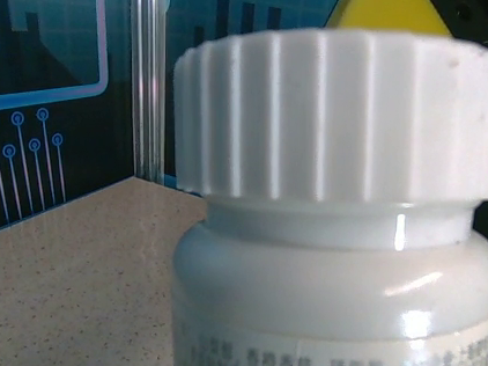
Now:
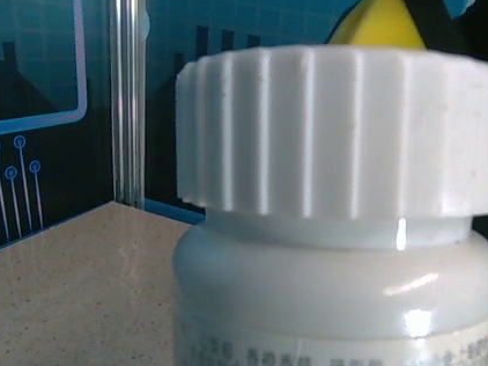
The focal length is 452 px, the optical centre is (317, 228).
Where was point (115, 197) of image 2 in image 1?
[135, 172]
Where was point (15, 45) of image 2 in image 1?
[38, 16]
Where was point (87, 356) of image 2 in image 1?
[110, 322]
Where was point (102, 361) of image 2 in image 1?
[124, 328]
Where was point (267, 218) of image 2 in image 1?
moved
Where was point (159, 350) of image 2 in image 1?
hidden
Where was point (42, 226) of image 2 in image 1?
[64, 199]
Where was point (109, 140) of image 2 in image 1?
[129, 115]
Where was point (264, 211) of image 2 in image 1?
moved
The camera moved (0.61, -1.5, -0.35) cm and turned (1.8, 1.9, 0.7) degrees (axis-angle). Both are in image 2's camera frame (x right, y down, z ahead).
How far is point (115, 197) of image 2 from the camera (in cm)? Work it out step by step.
Match in image 1: (135, 172)
Lens distortion: small
With the camera's turn undone = (135, 172) rotated by (-1.8, -1.9, -0.7) degrees = (117, 188)
Disparity in y = 188 - 197 = -9 px, too small to triangulate
Estimated depth ≈ 79.5 cm
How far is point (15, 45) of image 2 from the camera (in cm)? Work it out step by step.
Match in image 1: (38, 16)
Lens distortion: too large to triangulate
Estimated depth ≈ 55.9 cm
